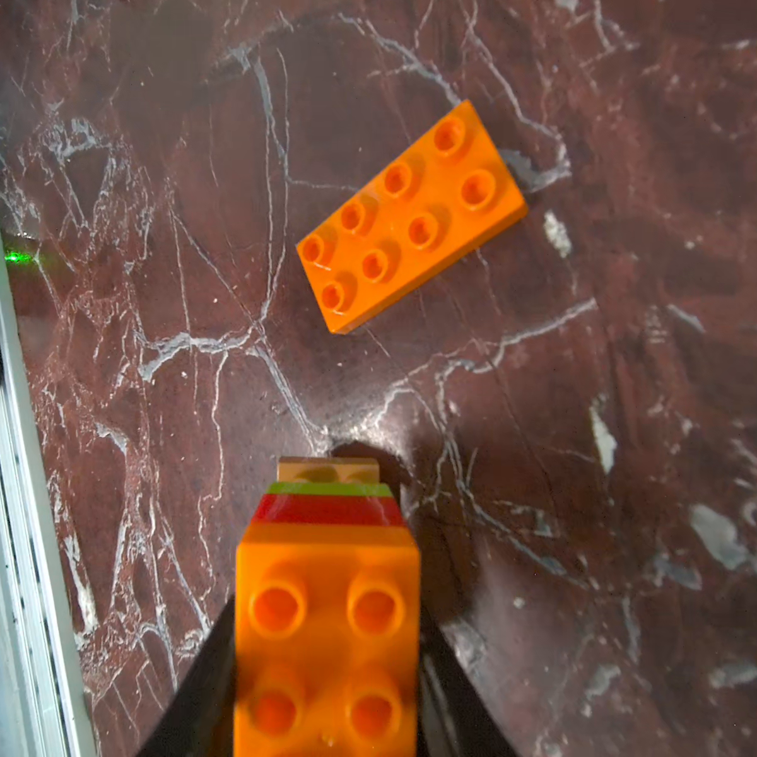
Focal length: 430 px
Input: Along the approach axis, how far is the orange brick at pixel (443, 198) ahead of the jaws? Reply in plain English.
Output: About 0.06 m along the axis.
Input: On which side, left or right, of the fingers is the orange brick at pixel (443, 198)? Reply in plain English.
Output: Right.
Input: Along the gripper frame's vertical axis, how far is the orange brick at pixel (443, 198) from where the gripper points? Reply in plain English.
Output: Move 0.08 m up.
